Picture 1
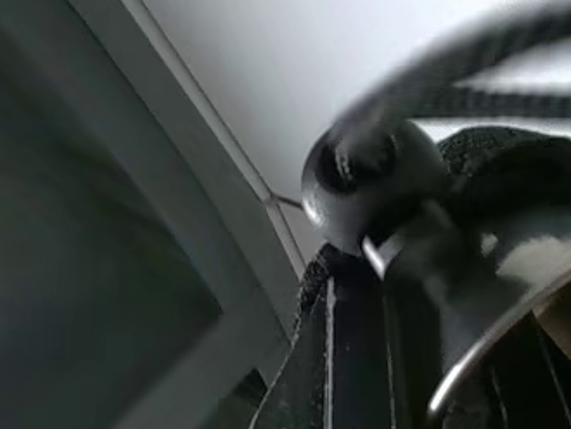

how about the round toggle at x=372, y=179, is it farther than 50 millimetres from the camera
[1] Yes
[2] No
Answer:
[1]
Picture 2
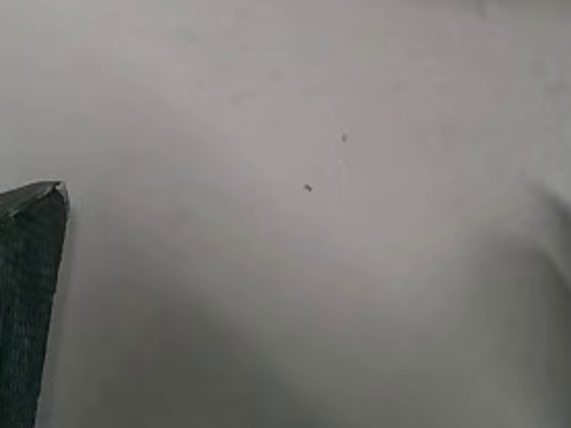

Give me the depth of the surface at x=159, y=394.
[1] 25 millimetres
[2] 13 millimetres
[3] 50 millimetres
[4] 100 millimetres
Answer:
[4]
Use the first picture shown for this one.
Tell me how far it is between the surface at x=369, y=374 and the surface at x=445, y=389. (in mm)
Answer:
8 millimetres
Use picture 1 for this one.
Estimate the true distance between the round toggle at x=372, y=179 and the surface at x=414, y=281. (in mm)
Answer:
13 millimetres
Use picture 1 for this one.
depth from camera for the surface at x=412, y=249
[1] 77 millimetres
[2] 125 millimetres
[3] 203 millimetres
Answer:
[1]
